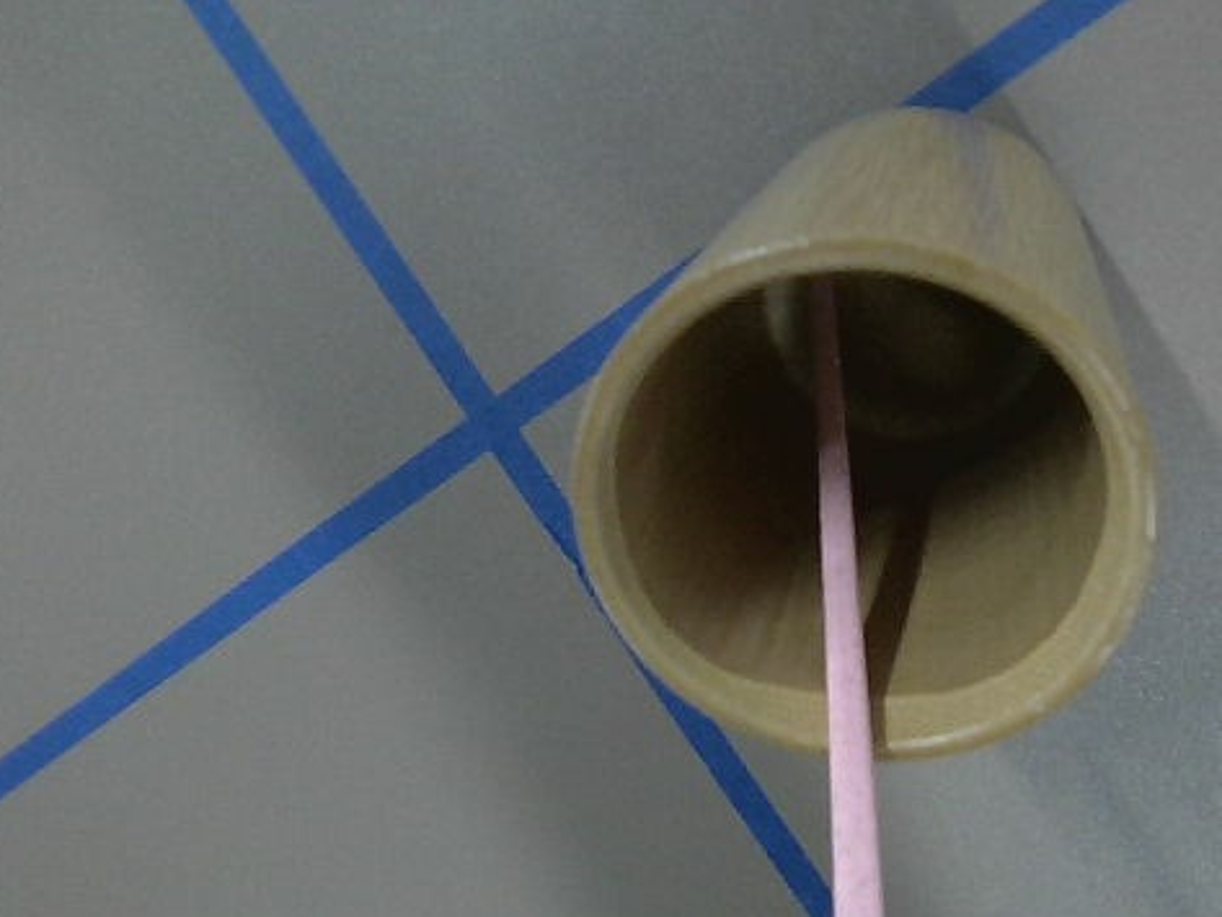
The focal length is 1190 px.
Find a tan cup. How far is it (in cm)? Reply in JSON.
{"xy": [1001, 430], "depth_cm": 26.8}
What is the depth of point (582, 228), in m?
0.30
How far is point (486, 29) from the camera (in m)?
0.29
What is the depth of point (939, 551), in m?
0.23
